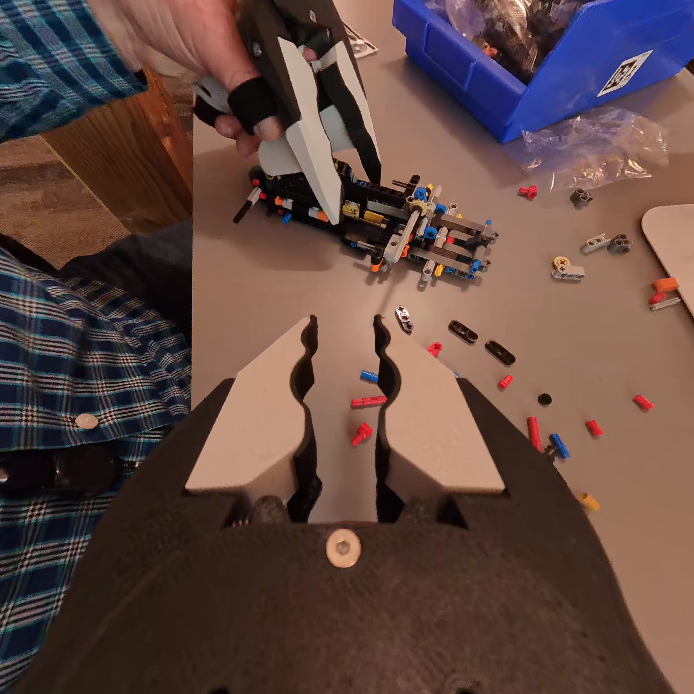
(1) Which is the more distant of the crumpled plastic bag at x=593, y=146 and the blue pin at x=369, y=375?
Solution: the crumpled plastic bag
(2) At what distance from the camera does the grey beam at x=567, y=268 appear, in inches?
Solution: 9 inches
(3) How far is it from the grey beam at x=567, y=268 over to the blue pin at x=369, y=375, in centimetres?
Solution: 18 centimetres
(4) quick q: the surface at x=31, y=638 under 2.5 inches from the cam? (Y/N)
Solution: N
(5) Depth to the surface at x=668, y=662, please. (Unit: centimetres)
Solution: 15 centimetres
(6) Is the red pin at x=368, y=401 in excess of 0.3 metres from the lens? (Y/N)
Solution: N
